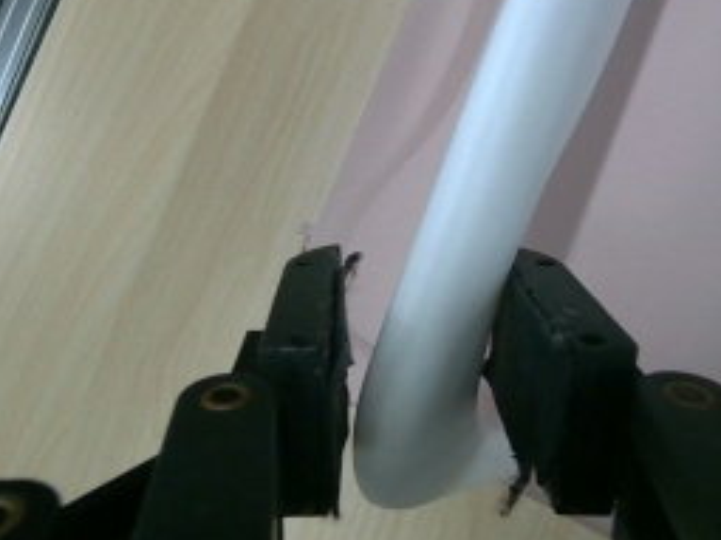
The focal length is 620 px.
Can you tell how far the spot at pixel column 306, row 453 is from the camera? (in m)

~0.079m.

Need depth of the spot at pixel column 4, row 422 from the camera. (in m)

~0.363m.

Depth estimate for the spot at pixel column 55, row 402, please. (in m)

~0.359m.

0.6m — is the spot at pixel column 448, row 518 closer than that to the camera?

Yes.

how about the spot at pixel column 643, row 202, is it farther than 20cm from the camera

Yes.

